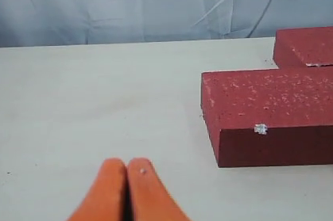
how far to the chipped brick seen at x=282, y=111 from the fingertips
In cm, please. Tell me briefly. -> Measured from the fingertips, the chipped brick seen at x=282, y=111 is 32.5 cm away.
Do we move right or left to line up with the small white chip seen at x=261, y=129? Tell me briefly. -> Measured against the claw, the small white chip seen at x=261, y=129 lies right.
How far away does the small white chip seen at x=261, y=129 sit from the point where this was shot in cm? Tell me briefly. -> The camera is separated from the small white chip seen at x=261, y=129 by 38.4 cm.
